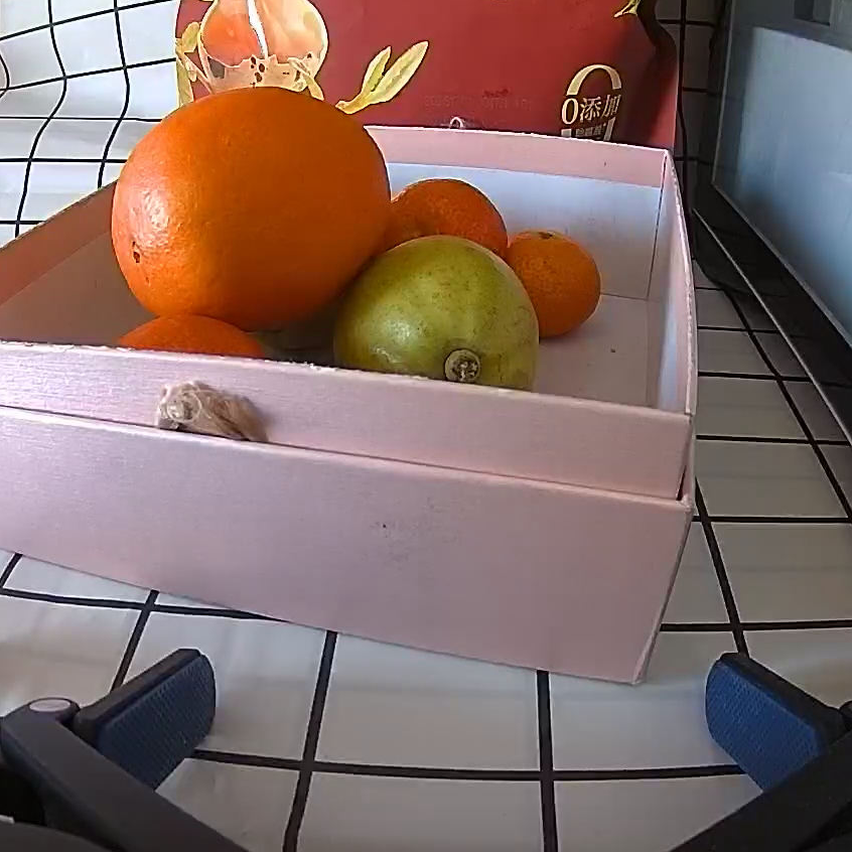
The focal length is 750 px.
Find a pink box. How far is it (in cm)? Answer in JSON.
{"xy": [436, 516], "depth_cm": 13.8}
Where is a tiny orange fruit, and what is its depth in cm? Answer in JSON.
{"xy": [200, 333], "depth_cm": 16.2}
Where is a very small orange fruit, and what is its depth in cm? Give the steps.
Pixel: (559, 275)
Edges: (536, 230), (580, 325)
Size in the image = √((580 − 536)² + (325 − 230)²) = 105 px
Real size ≈ 3.9 cm
Distance from the camera = focal length × real size / size in the image = 750 × 3.9 / 105 = 27.9 cm
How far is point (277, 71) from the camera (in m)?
0.286
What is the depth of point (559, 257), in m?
0.258
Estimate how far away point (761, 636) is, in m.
0.165
